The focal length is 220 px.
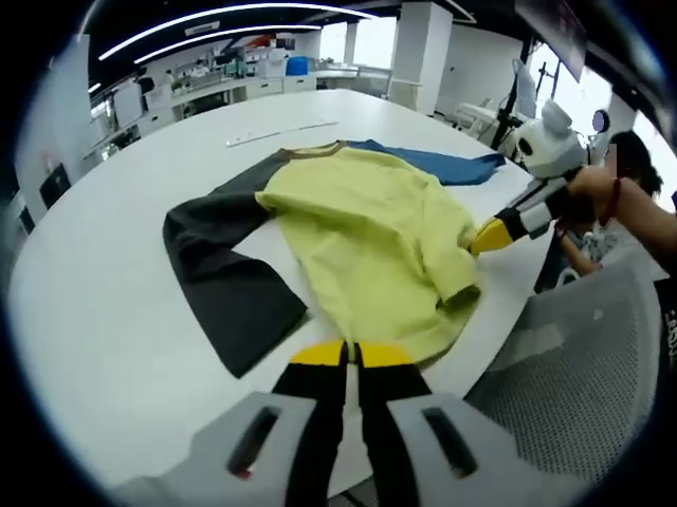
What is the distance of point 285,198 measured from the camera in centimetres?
24.8

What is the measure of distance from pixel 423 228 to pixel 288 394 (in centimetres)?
21.3

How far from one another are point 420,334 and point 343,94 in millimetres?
1114

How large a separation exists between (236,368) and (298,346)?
0.181 feet

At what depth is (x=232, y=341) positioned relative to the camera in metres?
0.15

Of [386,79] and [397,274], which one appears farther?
[386,79]

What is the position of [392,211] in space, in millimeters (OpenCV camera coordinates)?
(58, -48, 282)

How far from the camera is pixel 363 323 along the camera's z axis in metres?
0.18

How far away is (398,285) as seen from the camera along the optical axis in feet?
0.67

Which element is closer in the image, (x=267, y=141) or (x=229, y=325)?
(x=229, y=325)

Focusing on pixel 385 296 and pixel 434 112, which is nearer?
pixel 385 296

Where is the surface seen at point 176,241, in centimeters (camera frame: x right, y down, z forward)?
(-20.1, -0.9, 20.5)

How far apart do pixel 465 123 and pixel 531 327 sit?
3200 mm

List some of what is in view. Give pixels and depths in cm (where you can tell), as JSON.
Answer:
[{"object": "square white pillar", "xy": [418, 48]}, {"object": "blue bin", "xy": [299, 67], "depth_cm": 190.9}, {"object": "ruler", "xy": [277, 132], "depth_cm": 47.1}, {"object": "big round white table", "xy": [95, 317]}]

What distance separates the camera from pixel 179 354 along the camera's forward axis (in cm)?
14.0

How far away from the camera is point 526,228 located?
0.553 ft

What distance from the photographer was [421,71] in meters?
3.04

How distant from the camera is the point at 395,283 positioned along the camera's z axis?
8.11 inches
